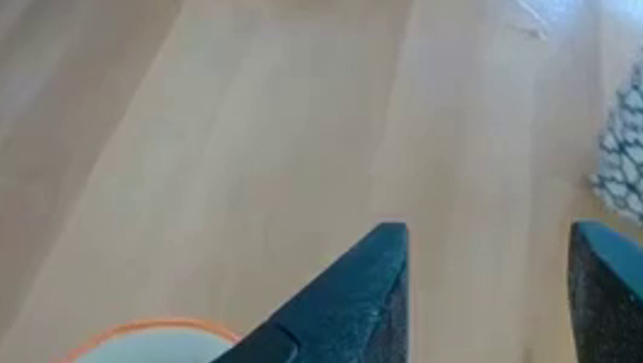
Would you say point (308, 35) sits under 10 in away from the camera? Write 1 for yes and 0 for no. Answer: 0
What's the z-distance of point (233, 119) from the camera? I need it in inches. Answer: Roughly 18.0 in.
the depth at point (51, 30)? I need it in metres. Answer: Point (51, 30) sits about 0.474 m away.
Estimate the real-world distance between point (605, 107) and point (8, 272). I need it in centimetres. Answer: Somewhere around 37.2 cm.
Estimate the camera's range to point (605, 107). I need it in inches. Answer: Approximately 20.2 in.
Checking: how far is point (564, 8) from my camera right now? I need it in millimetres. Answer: 568 mm, roughly.
